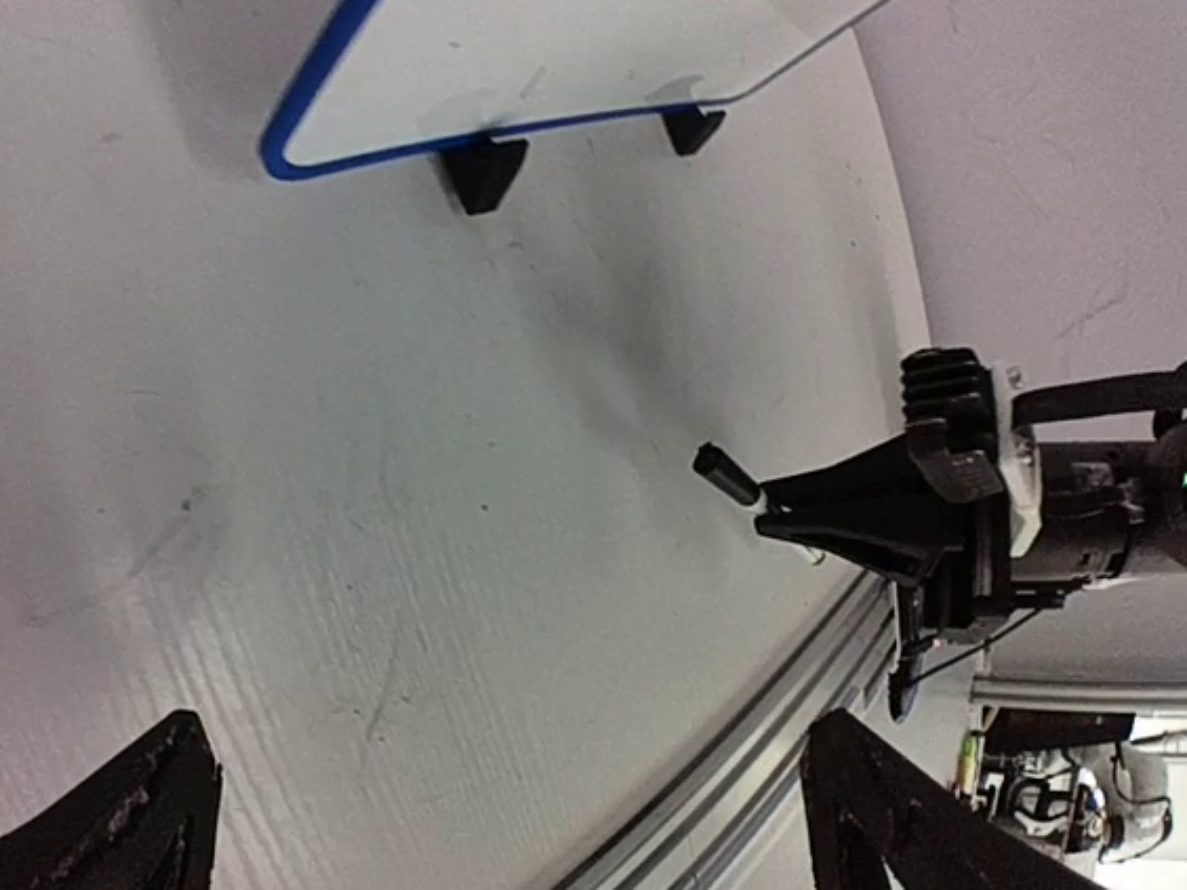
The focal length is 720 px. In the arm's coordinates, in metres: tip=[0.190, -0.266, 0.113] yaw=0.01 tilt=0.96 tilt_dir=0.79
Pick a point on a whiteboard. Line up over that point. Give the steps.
Whiteboard: pixel (499, 15)
Going straight down, the gripper lands at: (220, 637)
Error right in the image ≈ 0.021 m
Error up in the image ≈ 0.147 m
Image right, in the arm's axes = (cos(yaw), sin(yaw)) = (cos(0.01), sin(0.01)) = (1.000, 0.010)
Image up, in the arm's axes = (-sin(yaw), cos(yaw)) = (-0.010, 1.000)
Move = error right × image right + error up × image up = 0.021 × (1.000, 0.010) + 0.147 × (-0.010, 1.000) = (0.020, 0.147) m
Target = tip + move = (0.190, -0.266) + (0.020, 0.147) = (0.210, -0.119) m
Length of the move = √(0.020² + 0.147²) = 0.148 m
Lined up already (within 0.02 m)? 0.148 ≥ 0.02, so no
